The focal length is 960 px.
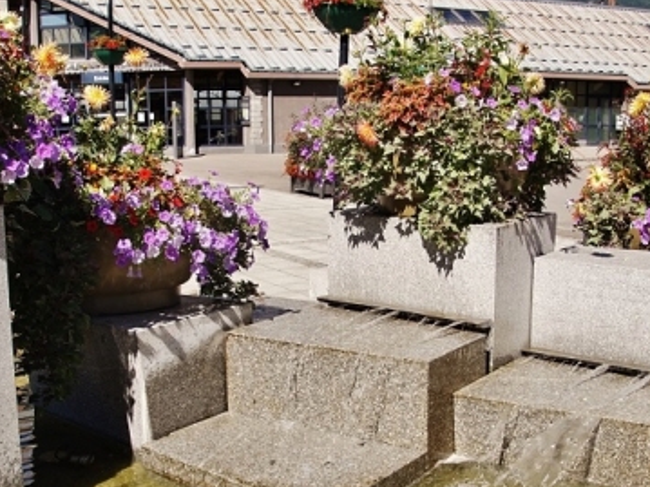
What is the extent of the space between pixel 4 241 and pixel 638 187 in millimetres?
4267

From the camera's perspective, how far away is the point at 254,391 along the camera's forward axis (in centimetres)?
524

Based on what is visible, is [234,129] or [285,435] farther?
[234,129]

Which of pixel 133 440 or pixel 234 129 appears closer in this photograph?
pixel 133 440

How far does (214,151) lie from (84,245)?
100ft

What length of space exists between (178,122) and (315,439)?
30.1m

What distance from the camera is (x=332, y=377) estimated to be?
4.91 meters

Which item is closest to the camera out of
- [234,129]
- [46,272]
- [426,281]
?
[46,272]

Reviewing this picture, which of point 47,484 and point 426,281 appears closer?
point 47,484

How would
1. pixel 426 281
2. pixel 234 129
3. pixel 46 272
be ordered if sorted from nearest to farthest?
1. pixel 46 272
2. pixel 426 281
3. pixel 234 129

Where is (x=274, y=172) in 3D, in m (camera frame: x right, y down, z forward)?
(-1.44, -2.00, 27.43)

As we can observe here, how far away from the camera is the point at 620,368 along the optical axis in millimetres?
5206

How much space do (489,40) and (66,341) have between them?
3.02m

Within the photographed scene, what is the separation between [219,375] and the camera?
5.30 metres

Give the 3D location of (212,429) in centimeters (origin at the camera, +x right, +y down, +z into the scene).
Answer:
(-59, 99, 505)

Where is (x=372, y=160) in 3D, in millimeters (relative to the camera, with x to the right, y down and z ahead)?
(278, -490, 5702)

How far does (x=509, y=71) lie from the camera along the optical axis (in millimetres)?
5736

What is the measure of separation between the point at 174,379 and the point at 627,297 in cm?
249

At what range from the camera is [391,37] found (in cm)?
599

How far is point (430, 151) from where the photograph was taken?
5455 millimetres

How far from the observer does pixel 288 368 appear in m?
5.05

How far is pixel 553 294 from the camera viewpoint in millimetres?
5546

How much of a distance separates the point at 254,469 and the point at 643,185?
11.7 ft
